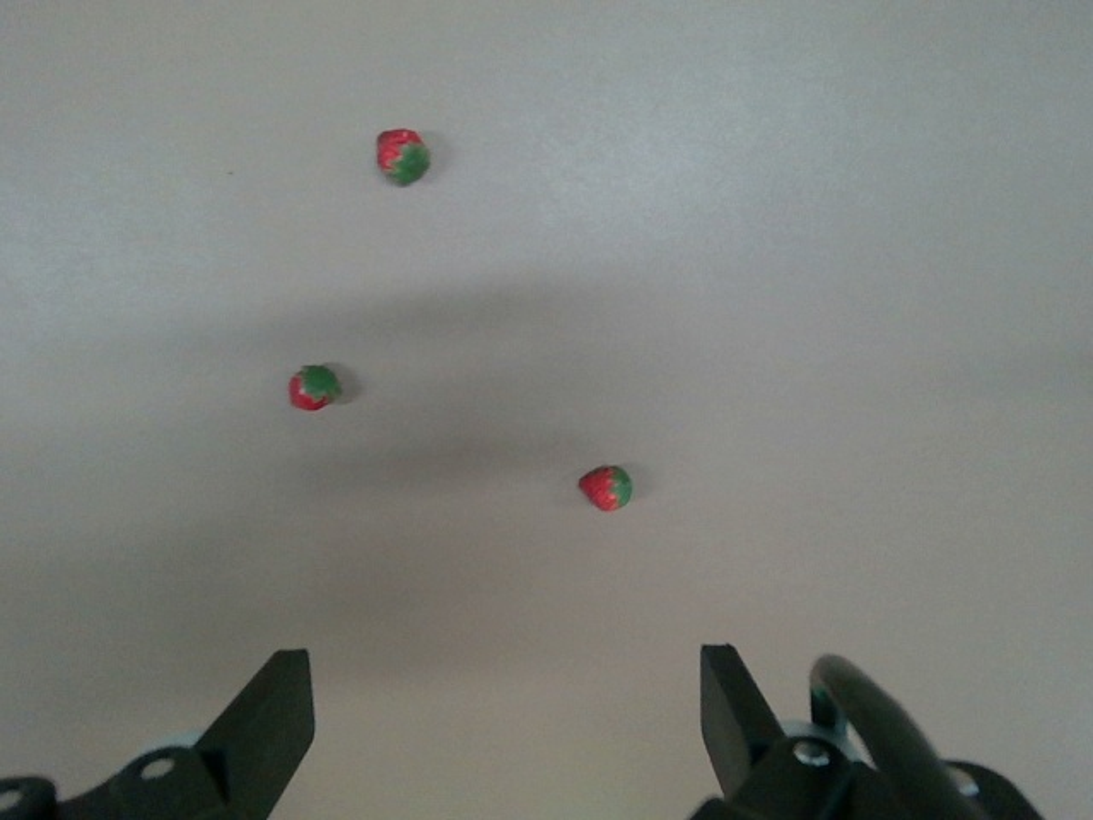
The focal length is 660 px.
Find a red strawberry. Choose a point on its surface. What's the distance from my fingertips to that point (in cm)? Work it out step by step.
Where the fingertips would meet: at (507, 653), depth: about 16.4 cm
Red strawberry: at (313, 388), depth: about 45.4 cm
Ahead = object depth - fingertip depth = 45.4 - 16.4 = 29.0 cm
Right of the fingertips: about -15.3 cm
Down from the fingertips: about -7.6 cm
Straight-line distance = sqrt(ahead^2 + right^2 + down^2) = sqrt(29.0^2 + (-15.3)^2 + (-7.6)^2) = 33.7 cm
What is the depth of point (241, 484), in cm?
50.1
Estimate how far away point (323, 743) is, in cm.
56.8
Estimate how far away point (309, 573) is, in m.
0.52
